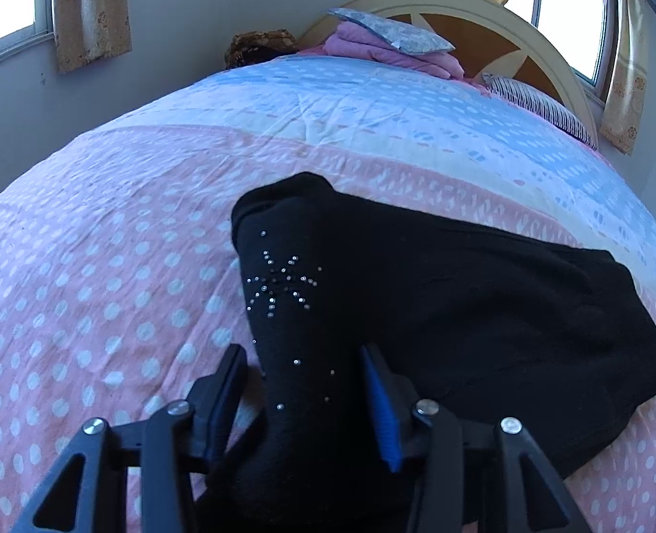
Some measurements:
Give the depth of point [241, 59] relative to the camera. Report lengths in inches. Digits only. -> 47.7
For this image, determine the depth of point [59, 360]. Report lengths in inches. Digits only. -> 3.8
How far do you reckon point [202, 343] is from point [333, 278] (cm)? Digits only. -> 6.6
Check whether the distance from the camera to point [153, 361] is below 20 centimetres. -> Yes.
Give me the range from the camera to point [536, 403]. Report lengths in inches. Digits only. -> 3.6
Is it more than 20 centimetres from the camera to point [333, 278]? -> No.
